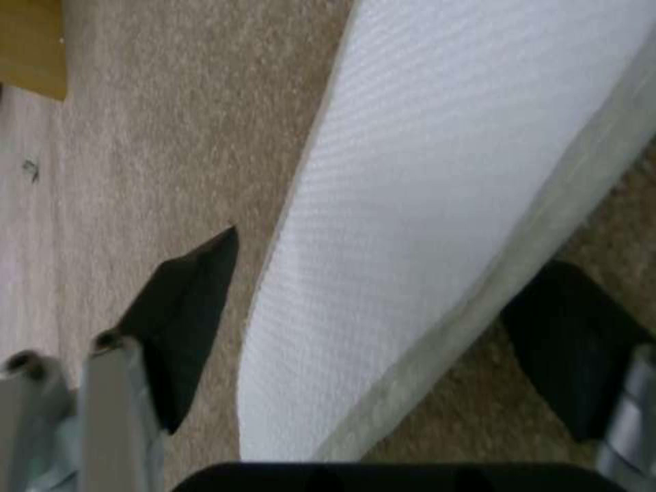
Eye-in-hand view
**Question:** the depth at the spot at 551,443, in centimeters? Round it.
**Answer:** 10 centimeters.

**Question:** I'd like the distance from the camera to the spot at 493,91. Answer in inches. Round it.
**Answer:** 4 inches.

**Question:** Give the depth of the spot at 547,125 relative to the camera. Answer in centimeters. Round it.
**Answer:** 10 centimeters.

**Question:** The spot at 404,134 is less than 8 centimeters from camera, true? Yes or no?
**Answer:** No.

